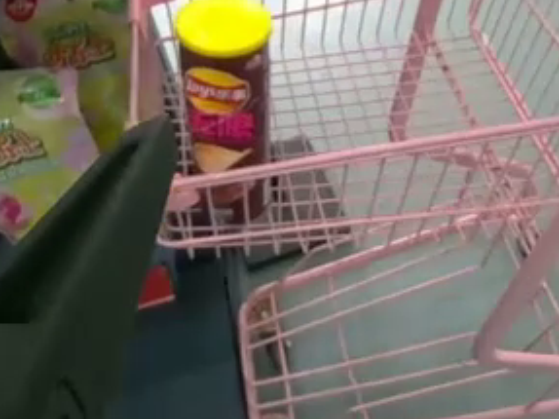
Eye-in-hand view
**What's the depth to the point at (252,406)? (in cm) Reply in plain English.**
The depth of the point at (252,406) is 101.3 cm.

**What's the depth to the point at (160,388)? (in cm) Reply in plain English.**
The depth of the point at (160,388) is 105.9 cm.

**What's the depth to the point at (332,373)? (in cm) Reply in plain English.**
The depth of the point at (332,373) is 114.8 cm.

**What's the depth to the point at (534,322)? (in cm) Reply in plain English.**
The depth of the point at (534,322) is 116.3 cm.

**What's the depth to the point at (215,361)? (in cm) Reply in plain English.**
The depth of the point at (215,361) is 106.8 cm.

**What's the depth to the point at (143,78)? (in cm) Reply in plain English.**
The depth of the point at (143,78) is 60.7 cm.

